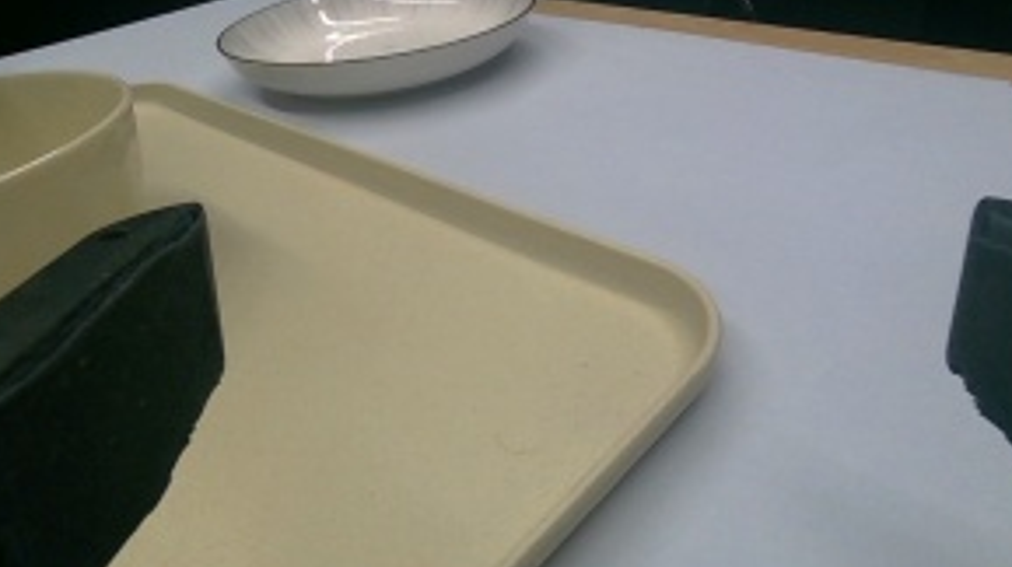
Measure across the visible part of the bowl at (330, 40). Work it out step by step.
True size ≈ 15.8 cm
Edges: (228, 62), (525, 13)
Size in the image = √((525 - 228)² + (62 - 13)²) = 301 px
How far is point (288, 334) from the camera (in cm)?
21.8
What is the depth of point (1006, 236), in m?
0.081
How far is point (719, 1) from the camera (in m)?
1.472
